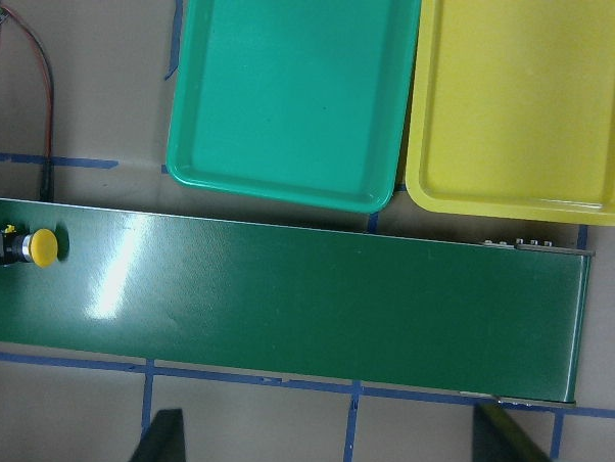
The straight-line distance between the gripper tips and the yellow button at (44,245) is 413mm.
